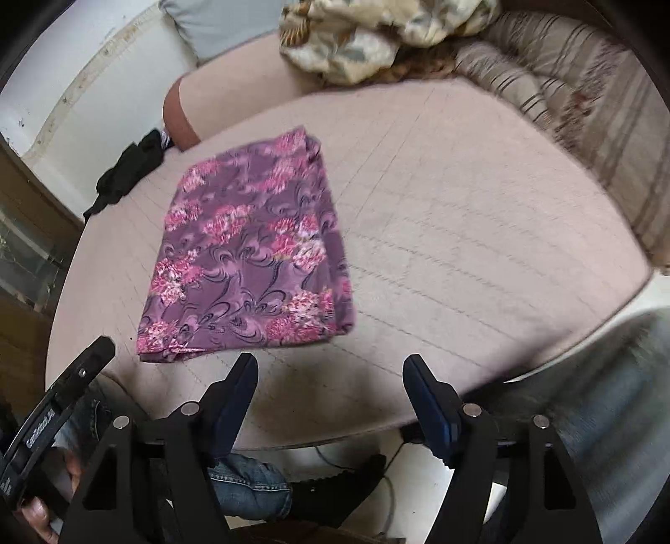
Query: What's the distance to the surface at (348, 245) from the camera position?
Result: I'd say 23.7 cm.
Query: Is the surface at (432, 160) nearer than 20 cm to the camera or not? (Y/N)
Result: N
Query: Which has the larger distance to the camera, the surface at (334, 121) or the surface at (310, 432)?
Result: Farther: the surface at (334, 121)
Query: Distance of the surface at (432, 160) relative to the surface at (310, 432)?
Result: Looks like 31.3 cm.
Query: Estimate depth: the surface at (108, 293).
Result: The surface at (108, 293) sits about 34.6 cm away.
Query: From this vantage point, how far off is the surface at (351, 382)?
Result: I'd say 18.6 cm.
